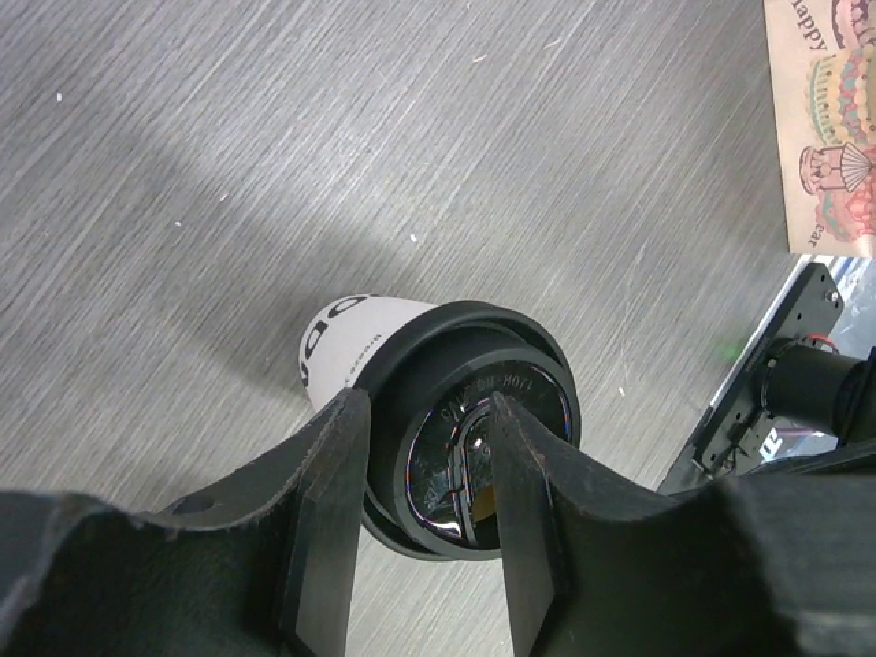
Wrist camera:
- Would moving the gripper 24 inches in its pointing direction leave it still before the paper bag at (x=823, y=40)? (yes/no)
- no
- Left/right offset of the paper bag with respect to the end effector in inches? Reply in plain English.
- 9.9 inches to the right.
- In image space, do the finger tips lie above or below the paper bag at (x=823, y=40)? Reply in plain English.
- In the shot, the finger tips are below the paper bag at (x=823, y=40).
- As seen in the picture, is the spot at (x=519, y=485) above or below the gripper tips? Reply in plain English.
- The spot at (x=519, y=485) appears below the gripper tips in the picture.
